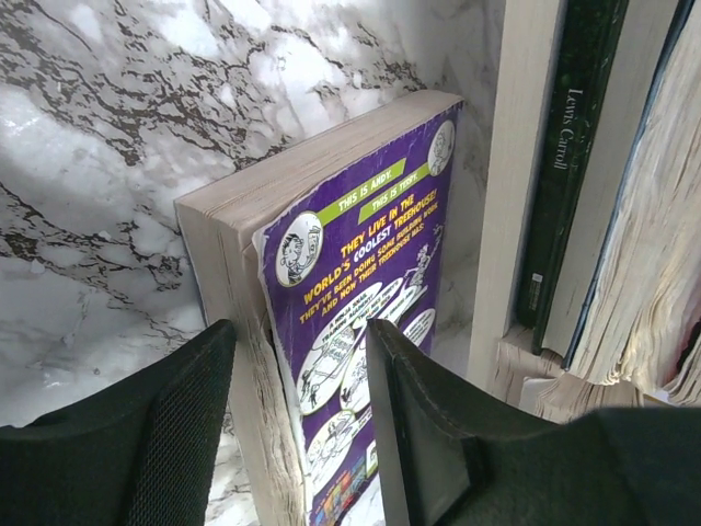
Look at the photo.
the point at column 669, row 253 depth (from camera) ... 5.6 inches.
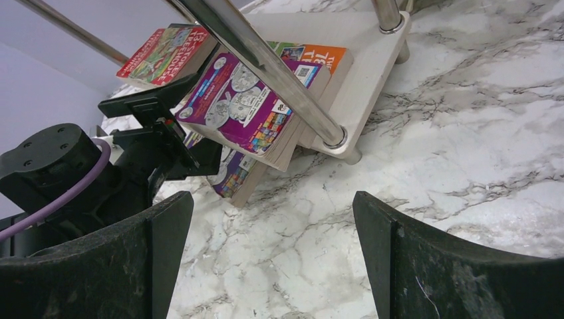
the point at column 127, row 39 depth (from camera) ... 29.8 inches.
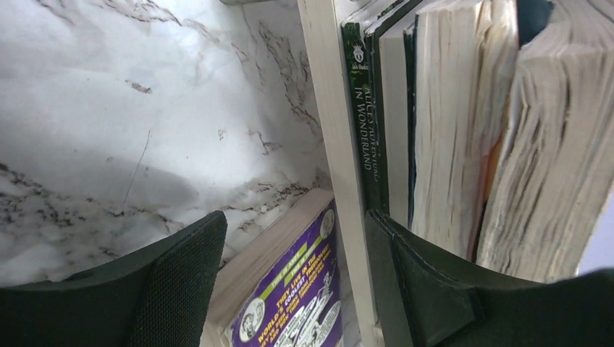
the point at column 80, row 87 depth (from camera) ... 4.2 inches.
